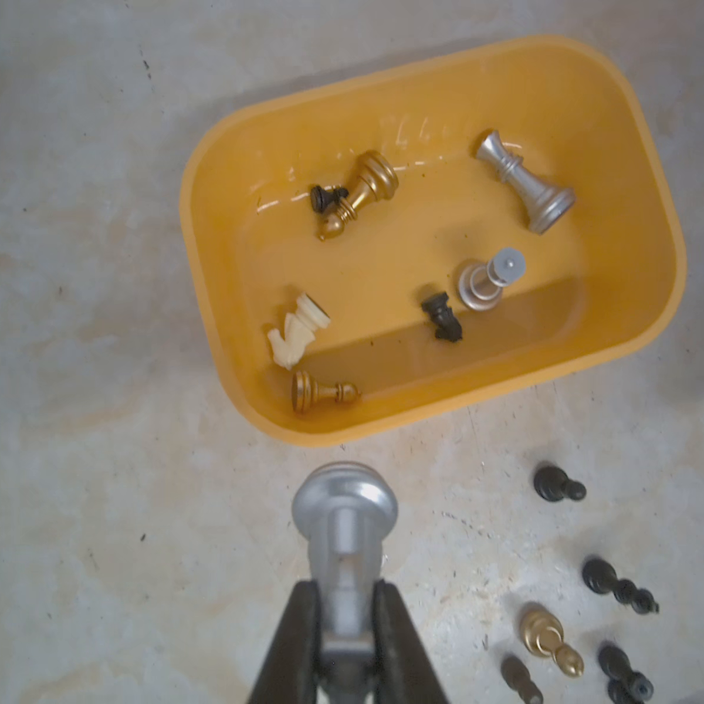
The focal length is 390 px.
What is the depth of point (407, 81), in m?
0.206
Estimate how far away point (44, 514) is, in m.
0.238
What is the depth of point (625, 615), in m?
0.246
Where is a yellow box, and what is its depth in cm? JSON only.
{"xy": [592, 301], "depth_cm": 24.9}
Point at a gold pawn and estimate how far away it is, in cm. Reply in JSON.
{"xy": [310, 392], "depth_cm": 23.4}
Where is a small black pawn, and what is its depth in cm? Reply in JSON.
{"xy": [557, 487], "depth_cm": 23.9}
